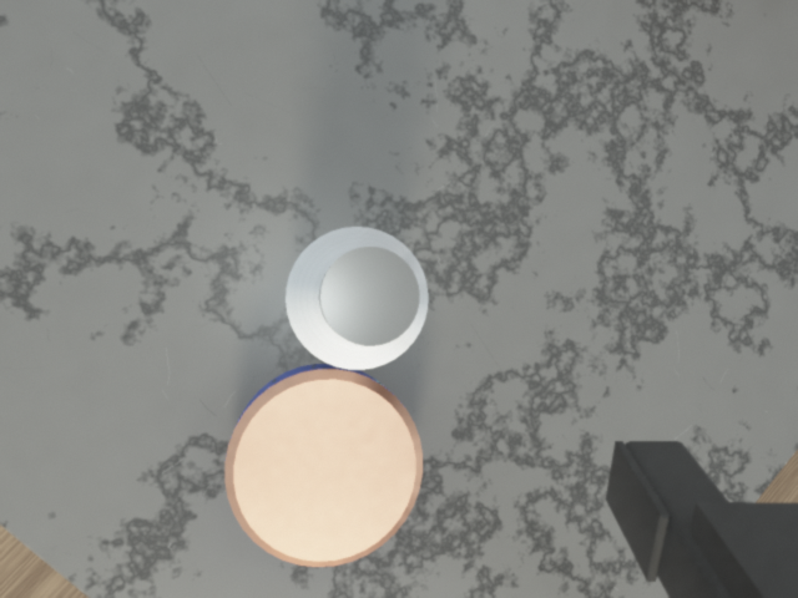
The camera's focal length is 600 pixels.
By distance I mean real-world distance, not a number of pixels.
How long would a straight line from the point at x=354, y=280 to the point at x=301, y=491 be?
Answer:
about 12 cm
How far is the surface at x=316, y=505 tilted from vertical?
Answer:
about 90°
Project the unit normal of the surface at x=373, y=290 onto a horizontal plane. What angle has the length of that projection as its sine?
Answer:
about 0°
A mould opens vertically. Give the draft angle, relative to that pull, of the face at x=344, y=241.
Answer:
about 29°
